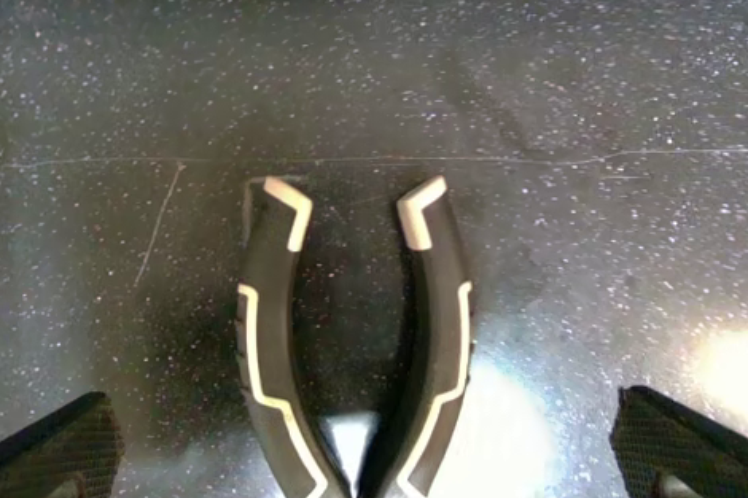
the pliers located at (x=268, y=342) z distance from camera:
117 millimeters
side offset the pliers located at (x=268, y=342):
left 21 millimeters
